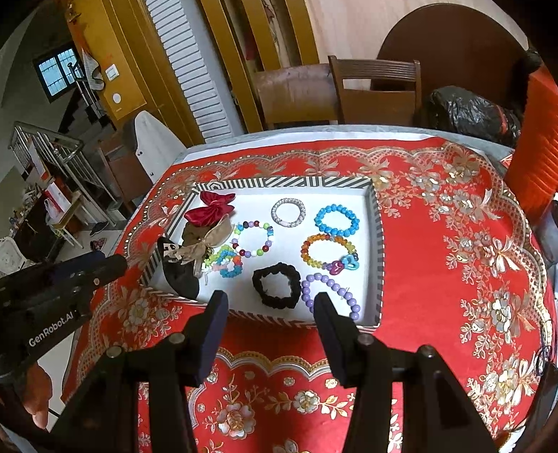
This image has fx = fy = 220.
| point <312, 414> distance from viewpoint | 15.8 cm |
| point <413, 383> distance from viewpoint | 5.4 cm |
| point <147, 201> distance from viewpoint | 48.6 cm |
| point <115, 140> distance from viewpoint | 79.9 cm |
